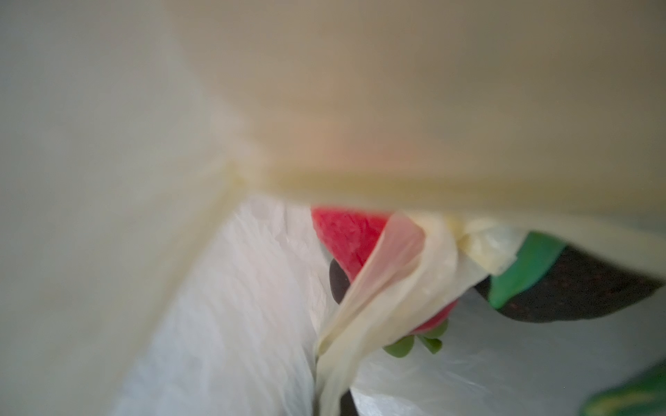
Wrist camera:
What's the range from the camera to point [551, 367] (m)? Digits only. 0.126
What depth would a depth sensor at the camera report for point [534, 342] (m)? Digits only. 0.129
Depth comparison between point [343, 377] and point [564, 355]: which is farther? point [564, 355]
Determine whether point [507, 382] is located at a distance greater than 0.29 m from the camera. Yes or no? no
